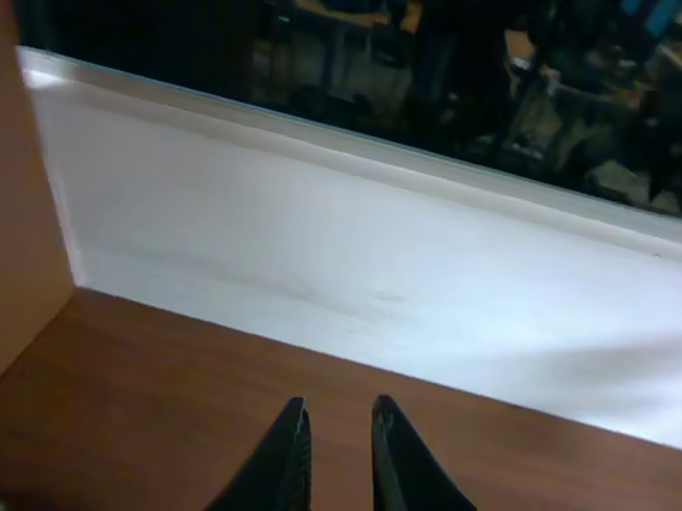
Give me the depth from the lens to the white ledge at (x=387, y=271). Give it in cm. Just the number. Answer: 65.6
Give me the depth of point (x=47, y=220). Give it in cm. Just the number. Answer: 68.3
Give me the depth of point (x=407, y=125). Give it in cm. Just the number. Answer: 60.3
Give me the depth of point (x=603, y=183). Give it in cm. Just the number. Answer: 59.4
